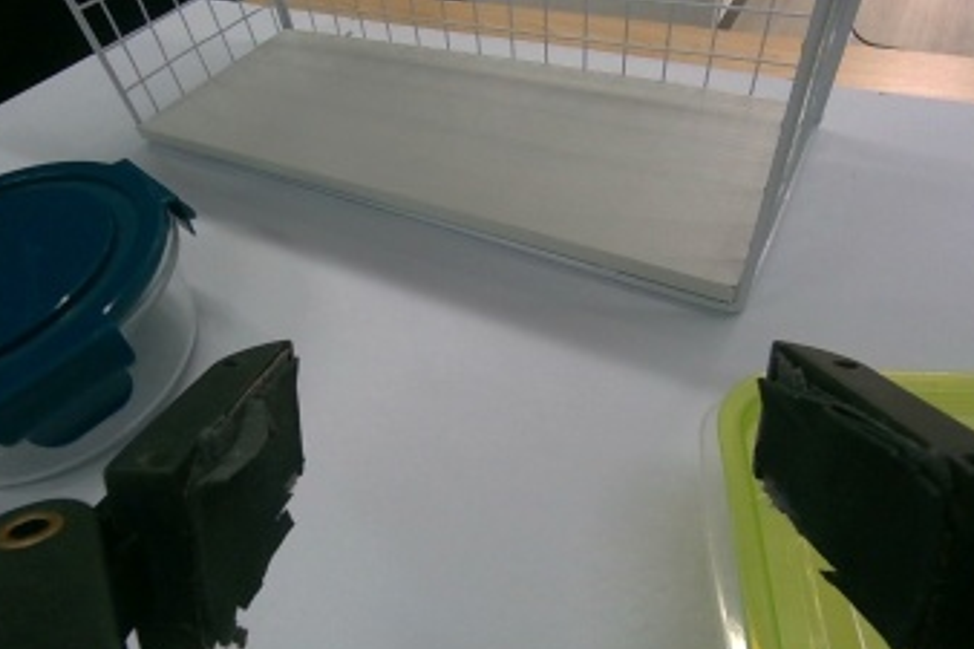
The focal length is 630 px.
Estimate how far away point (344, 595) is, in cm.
21.3
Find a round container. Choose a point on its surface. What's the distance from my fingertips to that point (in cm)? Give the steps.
Where the fingertips would meet: pixel (523, 379), depth ≈ 11.2 cm
Round container: pixel (33, 310), depth ≈ 22.1 cm
Forward = object depth - fingertip depth = 22.1 - 11.2 = 10.9 cm
Right of the fingertips ≈ -16.6 cm
Down from the fingertips ≈ -1.8 cm
Straight-line distance = sqrt(forward^2 + right^2 + down^2) = sqrt(10.9^2 + (-16.6)^2 + (-1.8)^2) = 19.9 cm
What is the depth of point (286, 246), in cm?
33.8
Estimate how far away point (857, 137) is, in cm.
33.7
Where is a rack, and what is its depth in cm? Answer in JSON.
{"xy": [609, 160], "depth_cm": 32.9}
